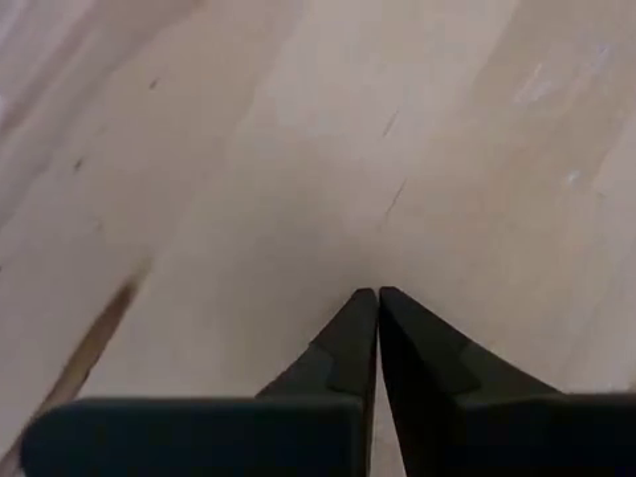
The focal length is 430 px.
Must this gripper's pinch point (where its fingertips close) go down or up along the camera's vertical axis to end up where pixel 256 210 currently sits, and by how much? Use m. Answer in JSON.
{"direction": "up", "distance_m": 0.026}

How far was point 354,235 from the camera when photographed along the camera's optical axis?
0.366ft

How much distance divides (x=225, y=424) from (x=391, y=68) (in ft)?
0.316

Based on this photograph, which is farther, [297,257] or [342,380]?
[297,257]

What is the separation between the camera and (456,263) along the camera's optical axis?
0.380 ft

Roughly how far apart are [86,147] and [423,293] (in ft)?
0.297

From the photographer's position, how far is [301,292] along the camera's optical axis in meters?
0.112

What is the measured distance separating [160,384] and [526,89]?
123 millimetres

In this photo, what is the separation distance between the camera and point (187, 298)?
0.356 feet

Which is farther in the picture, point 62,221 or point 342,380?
point 62,221

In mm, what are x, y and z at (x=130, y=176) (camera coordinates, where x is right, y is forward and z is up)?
(-44, 103, 14)

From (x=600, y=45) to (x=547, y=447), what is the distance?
11.9 centimetres

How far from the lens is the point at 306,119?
106 mm

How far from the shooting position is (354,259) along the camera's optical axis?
112 millimetres

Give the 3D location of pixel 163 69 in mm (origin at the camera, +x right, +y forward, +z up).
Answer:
(-36, 101, 39)

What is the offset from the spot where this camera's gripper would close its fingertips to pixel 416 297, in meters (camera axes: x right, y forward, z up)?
(0.011, 0.007, 0.003)

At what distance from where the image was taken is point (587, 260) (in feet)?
0.397

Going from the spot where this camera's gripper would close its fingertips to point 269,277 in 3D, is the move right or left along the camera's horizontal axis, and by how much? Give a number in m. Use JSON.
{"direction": "left", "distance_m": 0.028}

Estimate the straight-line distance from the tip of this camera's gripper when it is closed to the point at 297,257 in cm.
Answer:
2.5

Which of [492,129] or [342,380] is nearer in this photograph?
[342,380]

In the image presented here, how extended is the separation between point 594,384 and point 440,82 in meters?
0.102

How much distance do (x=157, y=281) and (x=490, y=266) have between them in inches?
3.46

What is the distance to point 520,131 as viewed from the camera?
0.113 metres

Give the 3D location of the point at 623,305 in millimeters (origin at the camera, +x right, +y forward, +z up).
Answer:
(92, 124, -20)

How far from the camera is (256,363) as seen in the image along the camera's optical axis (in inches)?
4.44
